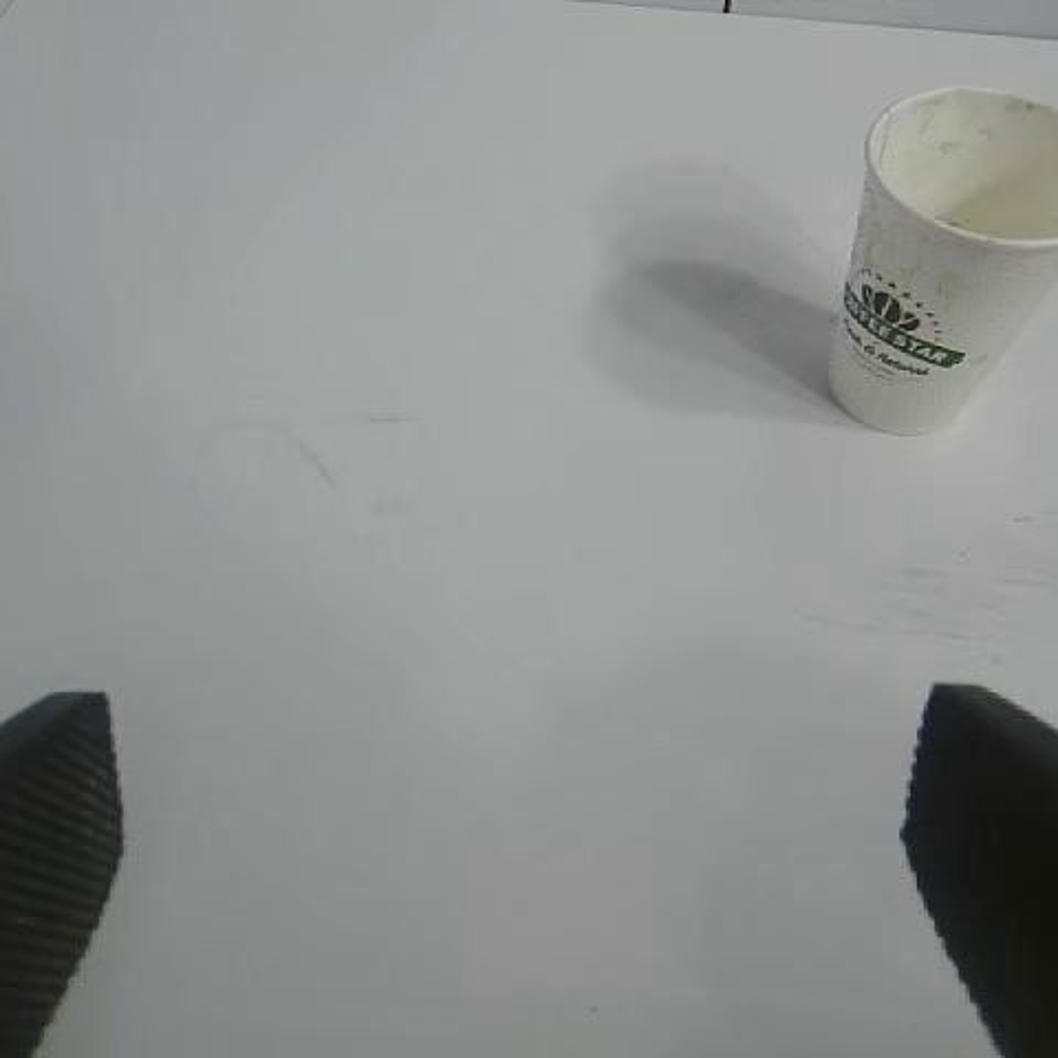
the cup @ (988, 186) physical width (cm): 7.7
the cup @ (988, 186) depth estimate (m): 0.453
